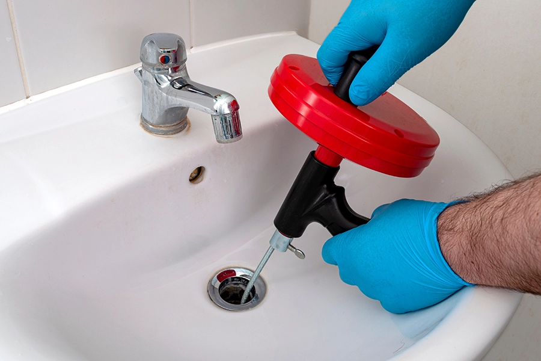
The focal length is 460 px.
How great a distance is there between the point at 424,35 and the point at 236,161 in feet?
0.88

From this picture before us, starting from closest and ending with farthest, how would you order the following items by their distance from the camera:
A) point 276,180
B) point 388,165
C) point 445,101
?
point 388,165
point 276,180
point 445,101

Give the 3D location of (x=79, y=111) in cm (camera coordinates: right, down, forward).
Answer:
(-22, -8, 54)

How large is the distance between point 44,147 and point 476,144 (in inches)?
19.9

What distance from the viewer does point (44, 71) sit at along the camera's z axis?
1.70 ft

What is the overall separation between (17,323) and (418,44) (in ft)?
1.30

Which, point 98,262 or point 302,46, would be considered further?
point 302,46

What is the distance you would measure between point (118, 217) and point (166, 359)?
15 centimetres

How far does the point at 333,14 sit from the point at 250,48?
0.20 m

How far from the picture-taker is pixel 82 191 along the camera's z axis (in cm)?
45

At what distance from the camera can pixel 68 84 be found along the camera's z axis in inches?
21.5

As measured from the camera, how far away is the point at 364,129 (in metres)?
0.41

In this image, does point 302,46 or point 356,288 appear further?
point 302,46

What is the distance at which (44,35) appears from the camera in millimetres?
499

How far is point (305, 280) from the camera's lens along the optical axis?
0.58 m

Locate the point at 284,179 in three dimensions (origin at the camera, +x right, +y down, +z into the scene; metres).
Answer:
(0.02, 0.00, 0.66)

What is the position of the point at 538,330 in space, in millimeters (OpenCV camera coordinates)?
(529, 295, 916)

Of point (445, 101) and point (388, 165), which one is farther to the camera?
point (445, 101)

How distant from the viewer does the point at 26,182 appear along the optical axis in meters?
0.45

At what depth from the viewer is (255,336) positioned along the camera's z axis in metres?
0.52

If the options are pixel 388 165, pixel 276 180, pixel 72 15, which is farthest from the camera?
pixel 276 180

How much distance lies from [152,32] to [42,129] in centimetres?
18

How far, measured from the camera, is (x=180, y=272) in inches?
22.4
